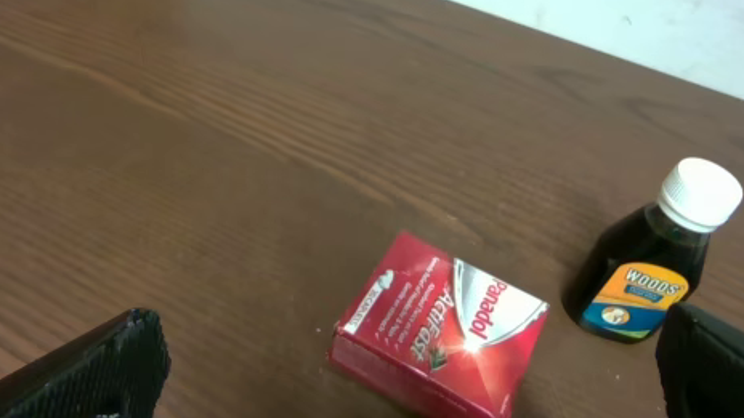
narrower than 8 centimetres, the bottle?
A. Yes
B. No
A.
In this picture, how far from the camera is the red box?
A. 47.5 centimetres
B. 93.8 centimetres
C. 24.1 centimetres
C.
